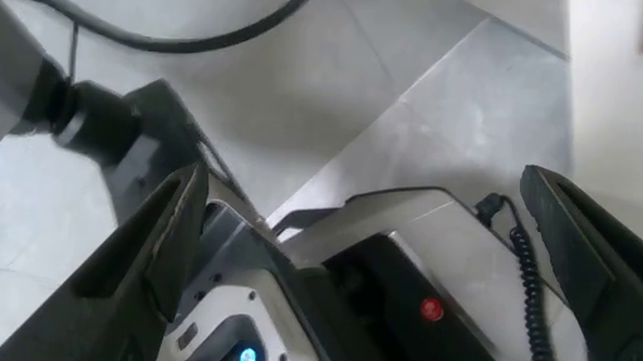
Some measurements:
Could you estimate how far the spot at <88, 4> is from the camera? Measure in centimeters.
59.0 cm.

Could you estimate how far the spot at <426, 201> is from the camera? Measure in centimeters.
60.3 cm.

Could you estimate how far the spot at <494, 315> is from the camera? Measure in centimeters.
52.4 cm.

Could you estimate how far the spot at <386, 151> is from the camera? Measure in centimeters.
93.4 cm.

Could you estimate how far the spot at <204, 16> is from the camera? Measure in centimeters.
67.5 cm.

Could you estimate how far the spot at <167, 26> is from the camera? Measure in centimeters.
65.7 cm.

